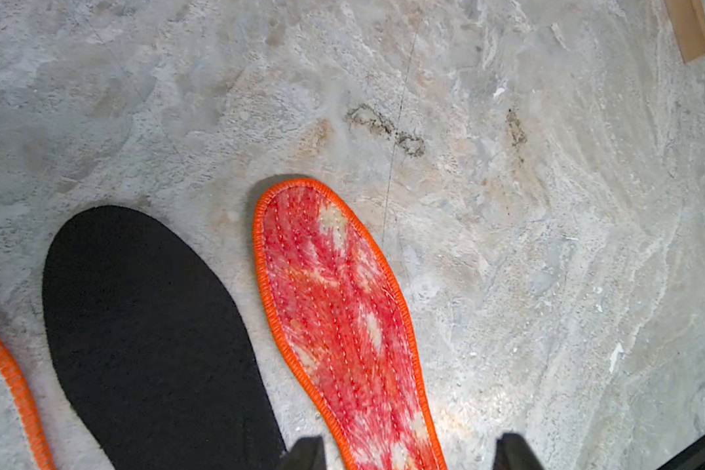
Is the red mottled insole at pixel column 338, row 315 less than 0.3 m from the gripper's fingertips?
Yes.
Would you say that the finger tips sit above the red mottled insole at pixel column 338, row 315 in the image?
No.
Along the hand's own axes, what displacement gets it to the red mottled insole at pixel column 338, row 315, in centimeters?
3.9 cm to the left, 7.9 cm down and 13.5 cm forward.
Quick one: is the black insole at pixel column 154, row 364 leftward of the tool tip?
Yes.
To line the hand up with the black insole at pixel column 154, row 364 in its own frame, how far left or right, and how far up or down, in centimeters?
12.3 cm to the left and 7.5 cm down.
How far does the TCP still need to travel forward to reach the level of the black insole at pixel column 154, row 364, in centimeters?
9.7 cm.
